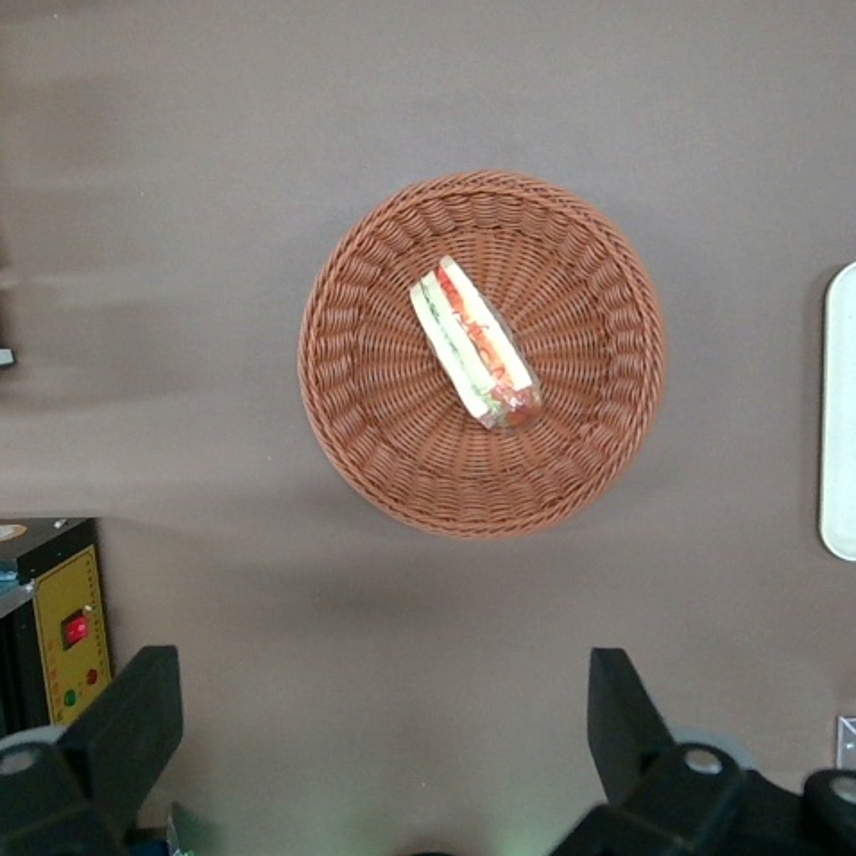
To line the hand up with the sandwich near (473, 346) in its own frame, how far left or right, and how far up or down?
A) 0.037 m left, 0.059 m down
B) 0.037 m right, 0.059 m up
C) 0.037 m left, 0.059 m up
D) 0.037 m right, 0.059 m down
B
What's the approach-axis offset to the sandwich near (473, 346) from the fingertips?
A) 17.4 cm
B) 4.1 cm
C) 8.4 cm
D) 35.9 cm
D
